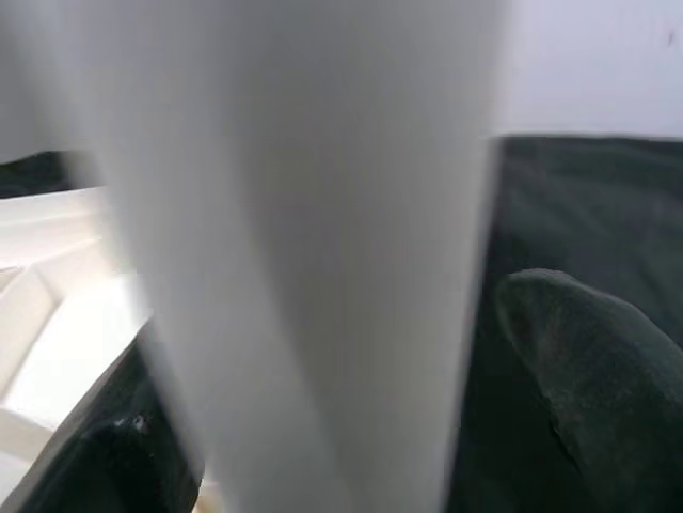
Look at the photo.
Depth reading at the spot at <571, 414> (centimeters)? Roughly is fine. Just the number.
7
The spot at <588, 21> — depth (centimeters)? Roughly is fine. Just the number.
36
Say which is nearer to the lens: the spot at <138, 425> or the spot at <614, 30>.
spot at <138, 425>
How long would a straight line from the spot at <582, 477> to the spot at <656, 389> be (centimeters)? Roughly is fine. Just the number.
3
I'd like to know the distance between the spot at <614, 30> and the spot at <138, 425>. In centimeters, please. Roughly is fine. Just the number.
44
how far away is the spot at <568, 431> from the camera in this shot
In centimeters, please. Roughly is fine. Just the number.
8
